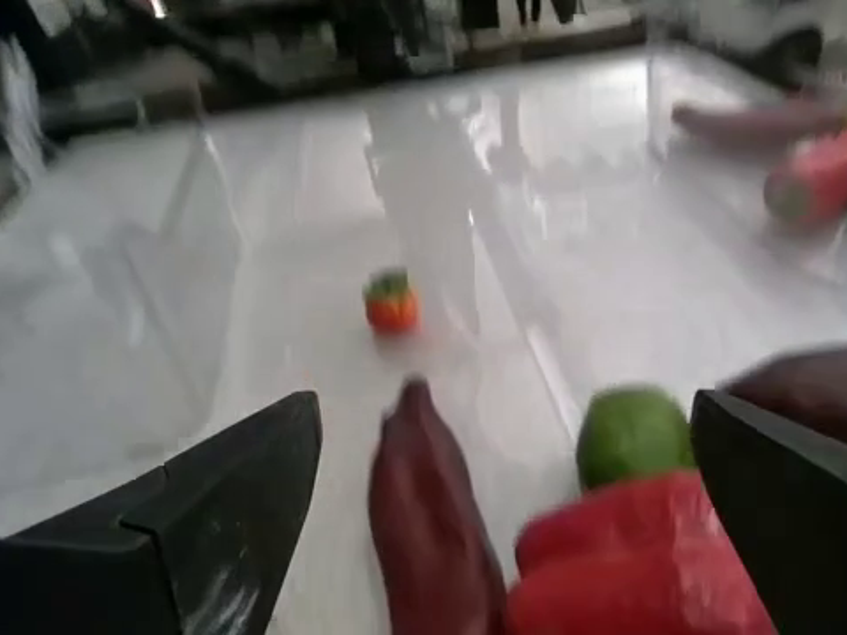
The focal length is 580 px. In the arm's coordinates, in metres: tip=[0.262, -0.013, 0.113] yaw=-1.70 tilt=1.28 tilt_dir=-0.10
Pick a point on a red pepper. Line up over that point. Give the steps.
Red pepper: at (641, 565)
Going straight down, the gripper lands at: (520, 625)
Error right in the image: about 0.034 m
Error up in the image: about 0.007 m
Image right, in the arm's axes = (cos(yaw), sin(yaw)) = (cos(-1.70), sin(-1.70)) = (-0.129, -0.992)
Image up, in the arm's axes = (-sin(yaw), cos(yaw)) = (0.992, -0.129)
Move = error right * image right + error up * image up = 0.034 * (-0.129, -0.992) + 0.007 * (0.992, -0.129) = (0.003, -0.035) m
Goal = tip + move = (0.262, -0.013) + (0.003, -0.035) = (0.265, -0.048) m
Distance to move = sqrt(0.003^2 + (-0.035)^2) = 0.035 m
Lined up before the move (within 0.02 m)? 0.035 >= 0.02, so no
